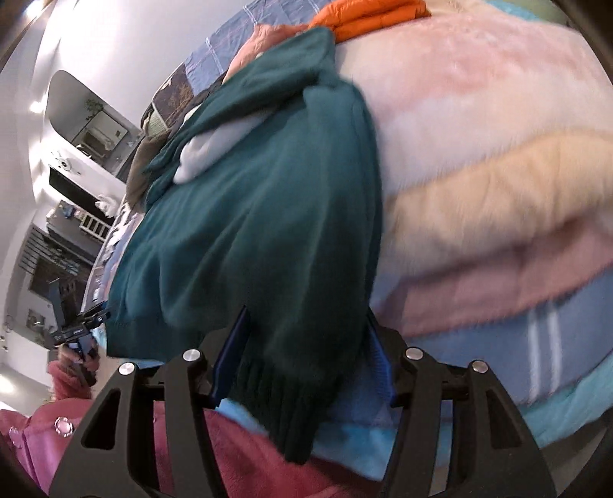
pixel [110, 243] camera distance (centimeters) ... 77.9
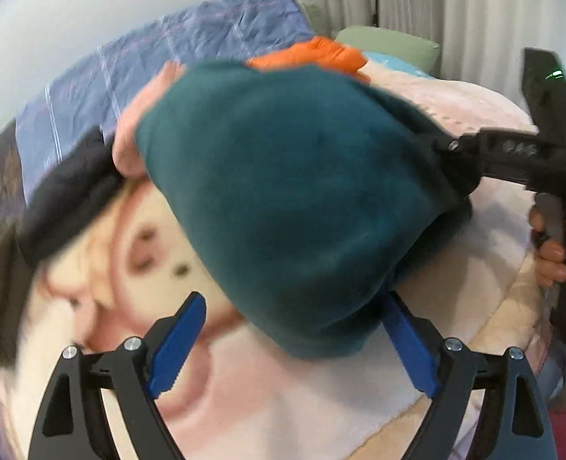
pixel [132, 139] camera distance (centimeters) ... 29.1
